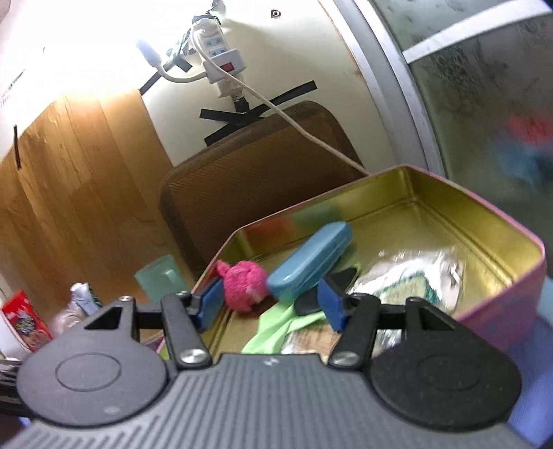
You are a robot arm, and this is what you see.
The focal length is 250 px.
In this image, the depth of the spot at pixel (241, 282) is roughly 29.4 cm.
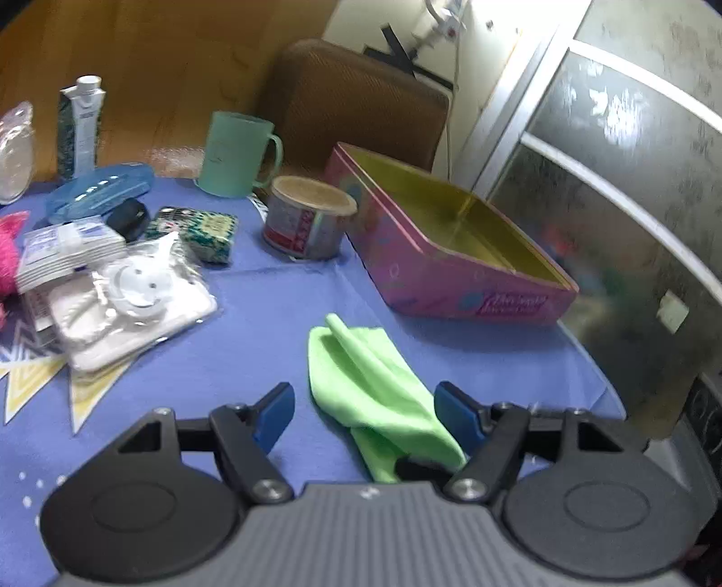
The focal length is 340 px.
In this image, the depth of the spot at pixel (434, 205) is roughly 59.1 cm.
